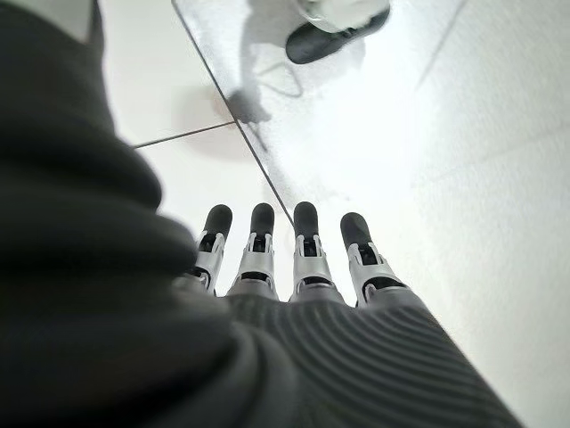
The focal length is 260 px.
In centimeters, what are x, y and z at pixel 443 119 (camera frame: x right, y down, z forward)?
(34.4, -17.8, 49.7)

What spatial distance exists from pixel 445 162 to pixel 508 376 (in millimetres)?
555

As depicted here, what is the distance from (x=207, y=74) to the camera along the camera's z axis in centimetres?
47.4

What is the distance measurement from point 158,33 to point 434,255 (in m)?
0.647

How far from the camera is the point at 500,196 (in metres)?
0.520

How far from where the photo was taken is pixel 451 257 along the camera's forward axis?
1.851 ft

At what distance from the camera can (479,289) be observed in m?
0.571

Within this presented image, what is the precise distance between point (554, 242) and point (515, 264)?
0.276ft

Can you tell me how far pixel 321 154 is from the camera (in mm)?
543

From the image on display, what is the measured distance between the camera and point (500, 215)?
528mm

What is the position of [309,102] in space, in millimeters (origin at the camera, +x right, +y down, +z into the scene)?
(95, -221, 519)

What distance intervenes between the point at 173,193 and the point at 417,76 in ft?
1.613

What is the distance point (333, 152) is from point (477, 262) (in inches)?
15.29

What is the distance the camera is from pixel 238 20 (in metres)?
0.490

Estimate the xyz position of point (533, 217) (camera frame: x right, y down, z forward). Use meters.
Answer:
(0.547, 0.006, 0.518)

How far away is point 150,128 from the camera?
0.261 meters

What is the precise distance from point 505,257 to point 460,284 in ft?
0.337

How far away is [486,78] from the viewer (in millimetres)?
463
